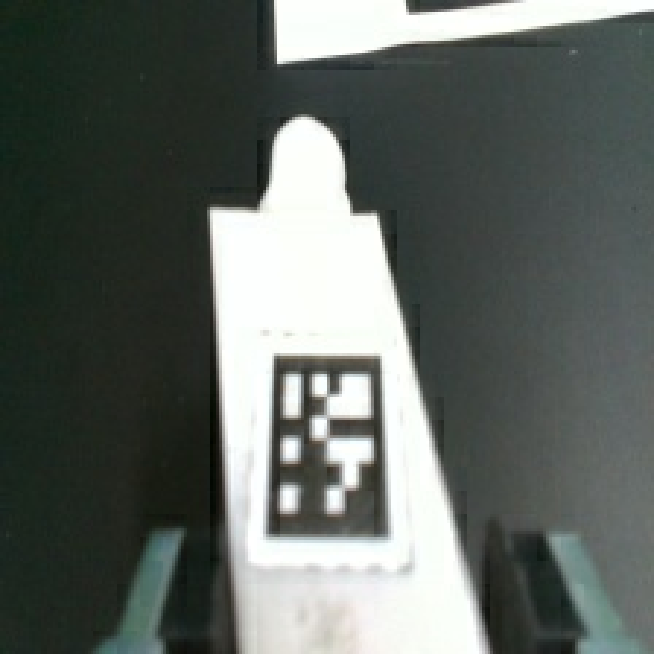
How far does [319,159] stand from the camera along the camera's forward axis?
0.12m

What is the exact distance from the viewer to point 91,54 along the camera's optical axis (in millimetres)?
181

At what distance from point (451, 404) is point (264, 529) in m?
0.07

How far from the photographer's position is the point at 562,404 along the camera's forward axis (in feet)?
0.39

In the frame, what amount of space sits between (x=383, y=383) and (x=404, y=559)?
0.02 meters

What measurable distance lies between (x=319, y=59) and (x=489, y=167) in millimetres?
67

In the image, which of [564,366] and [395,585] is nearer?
[395,585]

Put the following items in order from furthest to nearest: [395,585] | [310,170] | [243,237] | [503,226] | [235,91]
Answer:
[235,91], [503,226], [310,170], [243,237], [395,585]

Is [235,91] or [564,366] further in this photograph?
[235,91]

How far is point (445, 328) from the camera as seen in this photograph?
0.423 ft

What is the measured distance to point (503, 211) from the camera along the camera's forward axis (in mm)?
145

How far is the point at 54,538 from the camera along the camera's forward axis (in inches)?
4.30

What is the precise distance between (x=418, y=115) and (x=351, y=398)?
0.10 m

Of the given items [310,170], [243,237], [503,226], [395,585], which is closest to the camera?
[395,585]

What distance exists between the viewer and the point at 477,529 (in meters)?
0.11

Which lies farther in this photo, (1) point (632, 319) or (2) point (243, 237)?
(1) point (632, 319)

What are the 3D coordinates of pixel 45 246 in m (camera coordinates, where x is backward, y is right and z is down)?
(-0.144, -0.089, -0.013)

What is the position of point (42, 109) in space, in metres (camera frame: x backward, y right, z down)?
(-0.169, -0.106, -0.044)

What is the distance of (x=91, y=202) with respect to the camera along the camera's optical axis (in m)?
0.15

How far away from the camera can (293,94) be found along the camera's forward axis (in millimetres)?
169

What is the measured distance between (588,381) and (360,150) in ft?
0.26

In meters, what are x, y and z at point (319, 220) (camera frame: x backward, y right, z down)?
(-0.097, -0.003, -0.012)

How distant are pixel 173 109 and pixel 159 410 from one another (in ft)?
0.24
